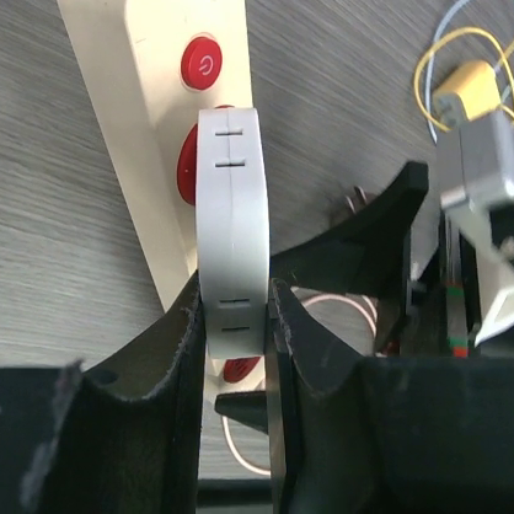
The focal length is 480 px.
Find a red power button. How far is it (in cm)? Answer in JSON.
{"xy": [202, 59], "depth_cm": 14.6}
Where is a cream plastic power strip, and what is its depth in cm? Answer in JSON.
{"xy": [155, 19], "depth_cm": 13.0}
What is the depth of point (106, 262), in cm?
26.0
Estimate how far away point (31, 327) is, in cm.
24.5
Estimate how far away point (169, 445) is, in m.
0.080
